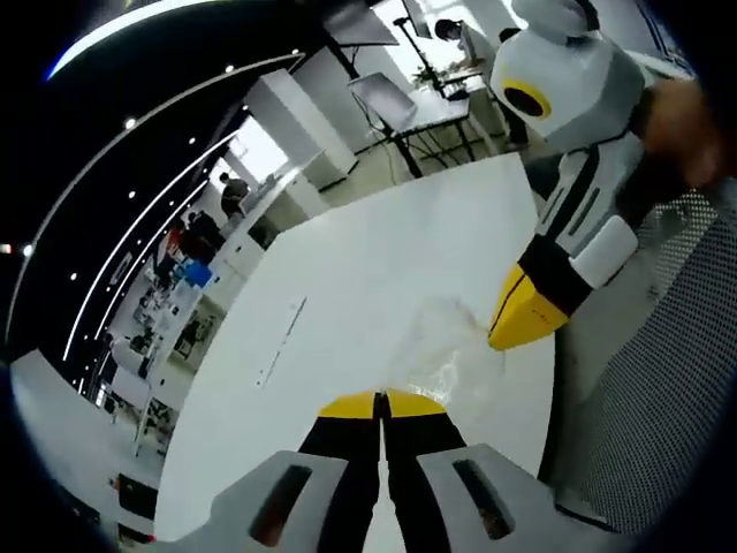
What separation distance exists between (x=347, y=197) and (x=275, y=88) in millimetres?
2576

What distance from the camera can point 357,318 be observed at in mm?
487

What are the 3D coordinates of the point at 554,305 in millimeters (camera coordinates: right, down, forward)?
(80, 13, 88)

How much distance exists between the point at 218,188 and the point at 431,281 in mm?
6120

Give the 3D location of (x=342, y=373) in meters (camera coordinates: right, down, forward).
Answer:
(-0.060, 0.174, 0.414)

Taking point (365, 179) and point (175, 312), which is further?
point (365, 179)

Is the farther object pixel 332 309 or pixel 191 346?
pixel 191 346

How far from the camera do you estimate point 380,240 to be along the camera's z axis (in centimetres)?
62.9

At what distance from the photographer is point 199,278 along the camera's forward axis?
2.00 metres

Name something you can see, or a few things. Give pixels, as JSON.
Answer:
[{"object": "clear resealable bag", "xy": [443, 340]}]

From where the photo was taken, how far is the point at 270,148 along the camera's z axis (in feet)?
14.42

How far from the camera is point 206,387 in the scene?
2.265ft

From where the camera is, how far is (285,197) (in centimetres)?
301.5

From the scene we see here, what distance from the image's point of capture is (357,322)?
480 mm

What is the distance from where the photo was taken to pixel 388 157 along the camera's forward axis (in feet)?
12.07

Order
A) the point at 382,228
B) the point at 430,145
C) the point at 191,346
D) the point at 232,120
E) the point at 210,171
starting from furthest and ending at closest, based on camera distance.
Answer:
the point at 210,171 > the point at 232,120 > the point at 191,346 > the point at 430,145 > the point at 382,228

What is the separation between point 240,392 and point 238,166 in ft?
19.69

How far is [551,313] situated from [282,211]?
3525mm
